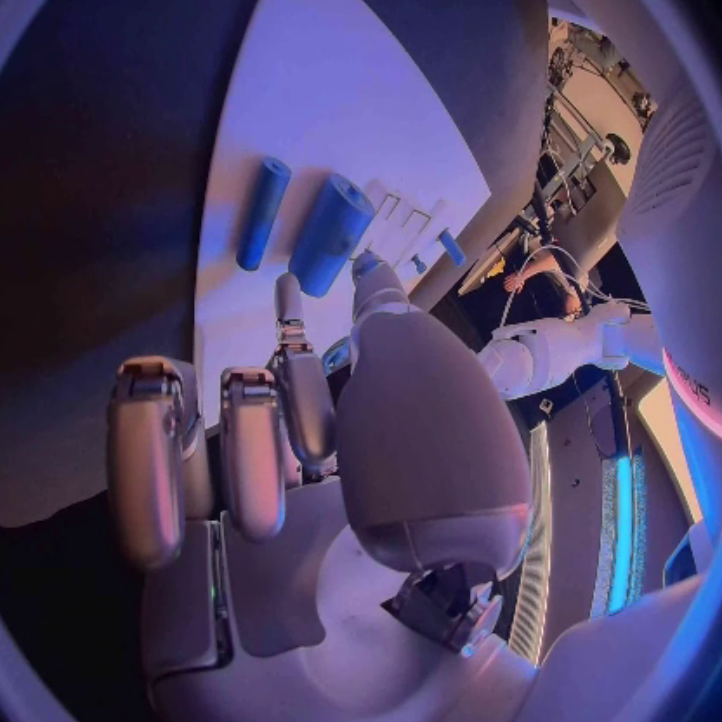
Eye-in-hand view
what's the real distance the spot at (x=157, y=290) to the thinner blue rod @ (x=262, y=212)
Answer in cm. A rough figure will do.
7 cm
what's the real distance the spot at (x=315, y=287) to the spot at (x=276, y=247)
Answer in cm. A rough figure will do.
3 cm
what's the real distance the spot at (x=318, y=85) to the spot at (x=233, y=118)
Answer in cm. A rough figure will do.
4 cm
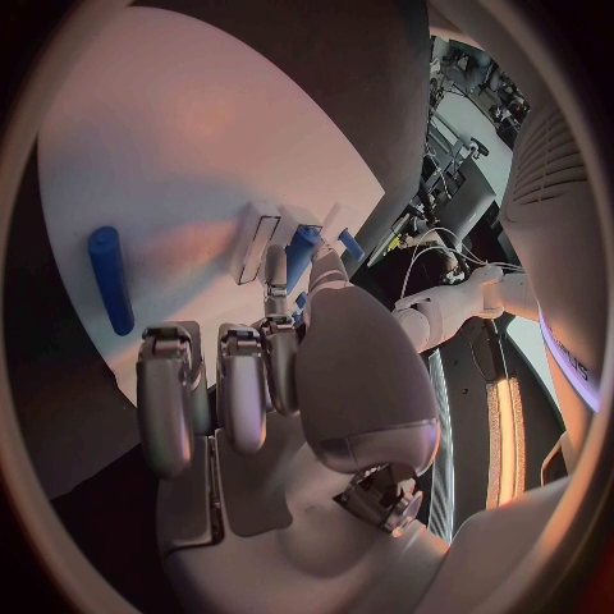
what's the real distance the spot at (x=420, y=136) to the spot at (x=236, y=289)
Answer in cm. A rough figure will do.
34 cm
what's the real distance the spot at (x=224, y=262) to the spot at (x=210, y=210)
Answer in cm. A rough figure will do.
4 cm
what's the real distance the spot at (x=326, y=132) to the spot at (x=239, y=206)
Answer in cm. A rough figure will do.
7 cm
